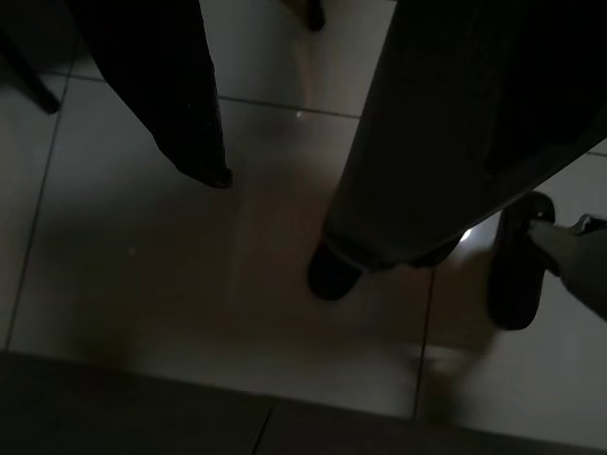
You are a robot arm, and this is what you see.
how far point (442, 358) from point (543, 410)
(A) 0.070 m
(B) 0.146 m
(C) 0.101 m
B

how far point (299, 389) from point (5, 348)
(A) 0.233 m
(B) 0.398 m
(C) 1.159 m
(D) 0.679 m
B

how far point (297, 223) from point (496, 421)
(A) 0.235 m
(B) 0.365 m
B

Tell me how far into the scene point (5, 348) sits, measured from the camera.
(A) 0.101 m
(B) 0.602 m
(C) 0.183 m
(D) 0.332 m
B

